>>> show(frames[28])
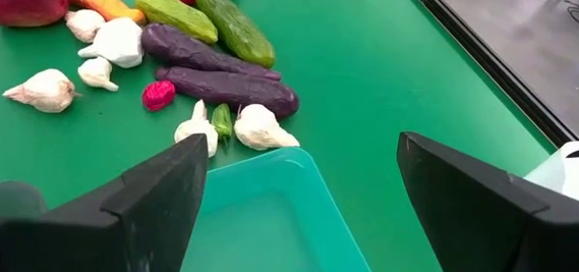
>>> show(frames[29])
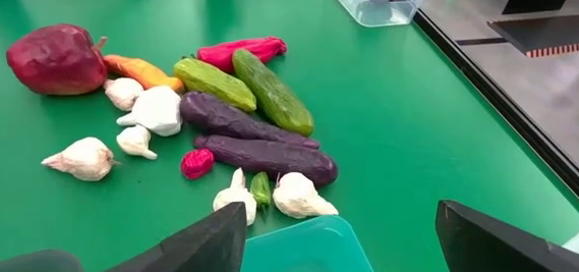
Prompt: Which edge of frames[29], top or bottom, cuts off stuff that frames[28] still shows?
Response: bottom

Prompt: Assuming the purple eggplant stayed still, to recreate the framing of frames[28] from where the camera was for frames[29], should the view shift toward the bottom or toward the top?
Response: toward the bottom

